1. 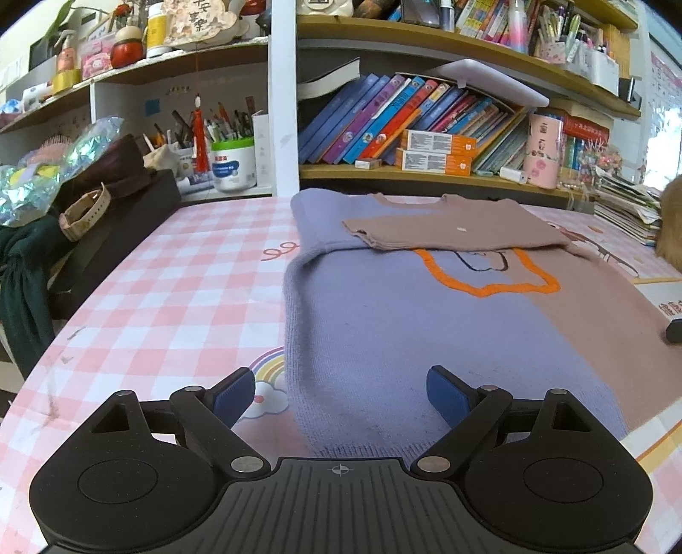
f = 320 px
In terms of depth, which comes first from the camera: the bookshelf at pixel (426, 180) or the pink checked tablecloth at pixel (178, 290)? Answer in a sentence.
Pretty sure it's the pink checked tablecloth.
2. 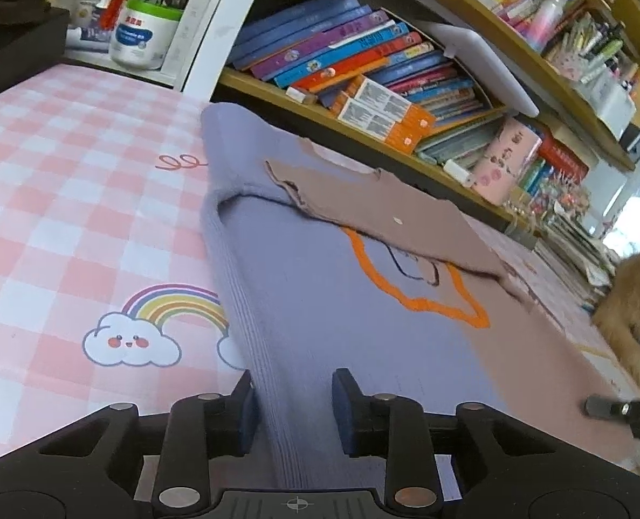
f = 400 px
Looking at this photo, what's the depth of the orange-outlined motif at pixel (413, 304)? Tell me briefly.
28.3 cm or so.
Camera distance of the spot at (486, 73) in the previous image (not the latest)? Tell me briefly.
Somewhere near 41.7 cm.
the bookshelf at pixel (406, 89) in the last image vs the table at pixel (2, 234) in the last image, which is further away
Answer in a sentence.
The farther one is the bookshelf.
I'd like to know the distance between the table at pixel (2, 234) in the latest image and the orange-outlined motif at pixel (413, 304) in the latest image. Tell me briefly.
Roughly 26.3 cm.
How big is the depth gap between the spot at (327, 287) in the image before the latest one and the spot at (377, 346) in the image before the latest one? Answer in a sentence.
It's 6.1 cm farther away.
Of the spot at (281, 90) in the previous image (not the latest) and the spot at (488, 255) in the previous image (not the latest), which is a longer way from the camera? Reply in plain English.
The spot at (281, 90) in the previous image (not the latest), I'd say.
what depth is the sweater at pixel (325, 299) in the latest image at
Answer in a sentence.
The camera is 23.6 cm from the sweater at pixel (325, 299) in the latest image.
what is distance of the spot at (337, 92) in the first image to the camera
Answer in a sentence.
It's 53.0 cm away.
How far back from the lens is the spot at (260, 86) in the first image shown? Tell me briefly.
About 63.5 cm from the camera.
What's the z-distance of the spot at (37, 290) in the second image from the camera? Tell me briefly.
About 14.6 cm from the camera.
